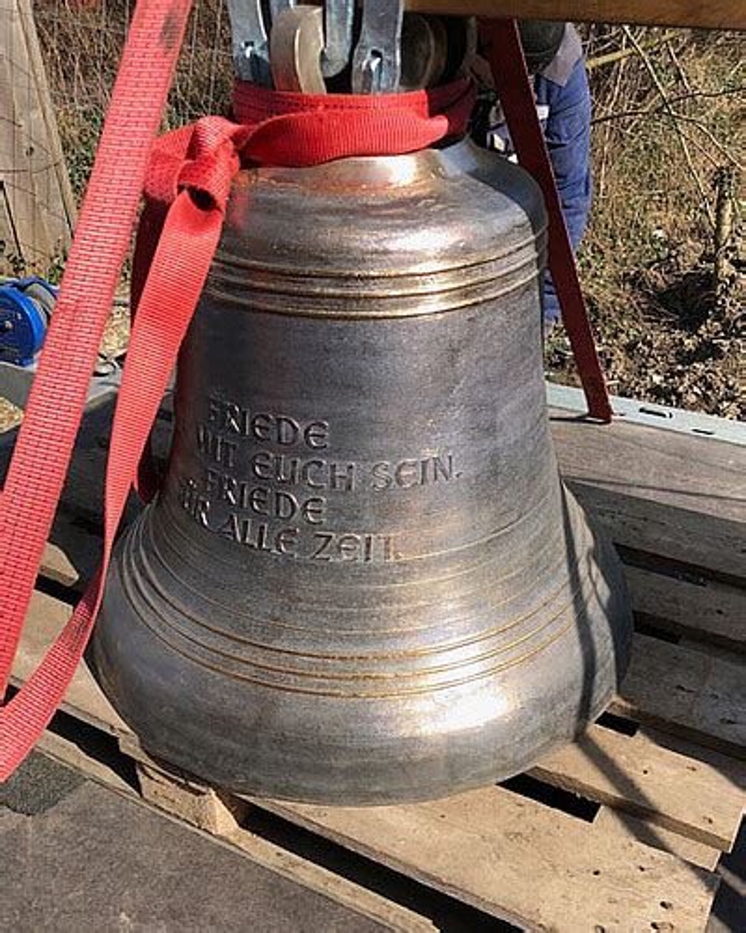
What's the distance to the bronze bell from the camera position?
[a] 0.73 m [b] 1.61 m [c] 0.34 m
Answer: b
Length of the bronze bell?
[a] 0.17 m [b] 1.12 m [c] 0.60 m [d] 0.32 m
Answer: c
